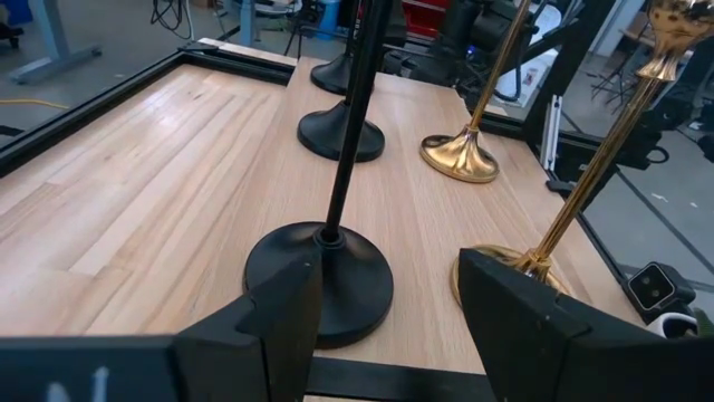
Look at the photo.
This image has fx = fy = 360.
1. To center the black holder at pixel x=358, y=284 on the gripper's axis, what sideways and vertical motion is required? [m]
left: 0.011 meters, down: 0.034 meters
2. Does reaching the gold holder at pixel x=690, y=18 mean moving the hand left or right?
right
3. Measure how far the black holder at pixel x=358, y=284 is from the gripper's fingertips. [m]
0.057 meters
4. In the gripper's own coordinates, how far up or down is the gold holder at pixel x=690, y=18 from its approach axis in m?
up: 0.071 meters
